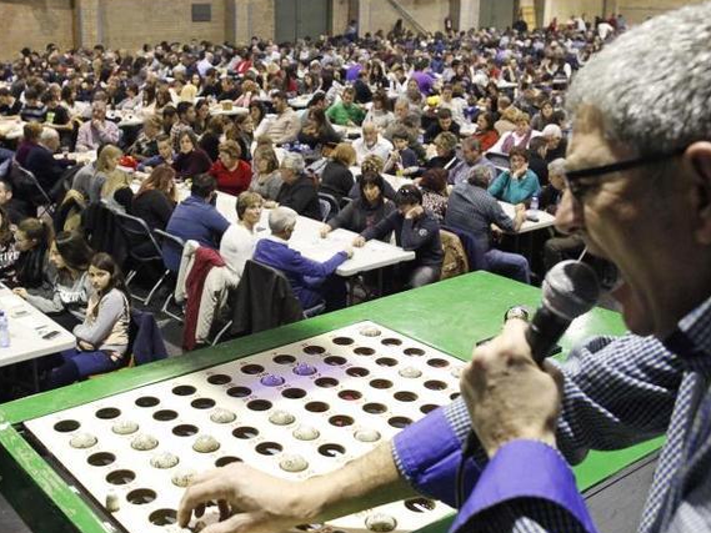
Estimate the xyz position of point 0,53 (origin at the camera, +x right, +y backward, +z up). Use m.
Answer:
(-8.63, -20.95, 5.21)

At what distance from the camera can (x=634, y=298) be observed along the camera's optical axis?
3.53ft

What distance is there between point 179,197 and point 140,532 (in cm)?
630

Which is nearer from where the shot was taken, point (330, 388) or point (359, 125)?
point (330, 388)

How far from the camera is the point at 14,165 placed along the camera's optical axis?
26.5 feet

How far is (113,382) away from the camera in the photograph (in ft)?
7.43

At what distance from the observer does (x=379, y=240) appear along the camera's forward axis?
6426mm

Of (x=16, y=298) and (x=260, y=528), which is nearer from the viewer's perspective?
(x=260, y=528)

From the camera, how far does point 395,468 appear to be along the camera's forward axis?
1.56 m

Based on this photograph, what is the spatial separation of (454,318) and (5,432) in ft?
4.57

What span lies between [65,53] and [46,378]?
18120 mm

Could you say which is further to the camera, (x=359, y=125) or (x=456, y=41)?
(x=456, y=41)

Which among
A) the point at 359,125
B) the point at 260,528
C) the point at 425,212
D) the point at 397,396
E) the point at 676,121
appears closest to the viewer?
the point at 676,121

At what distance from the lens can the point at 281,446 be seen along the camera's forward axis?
6.47ft

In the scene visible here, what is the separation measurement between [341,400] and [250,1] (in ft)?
76.7

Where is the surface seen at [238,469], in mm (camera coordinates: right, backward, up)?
(-214, -1592, -371)

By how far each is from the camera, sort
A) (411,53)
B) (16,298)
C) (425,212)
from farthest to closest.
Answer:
(411,53), (425,212), (16,298)

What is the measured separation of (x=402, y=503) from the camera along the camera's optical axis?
5.86 ft

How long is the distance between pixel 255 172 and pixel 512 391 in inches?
275

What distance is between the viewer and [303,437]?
6.59 ft

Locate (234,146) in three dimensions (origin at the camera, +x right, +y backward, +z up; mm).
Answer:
(-1108, -8015, 1096)

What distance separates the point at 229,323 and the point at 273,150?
337 centimetres

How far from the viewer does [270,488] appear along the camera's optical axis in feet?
5.12
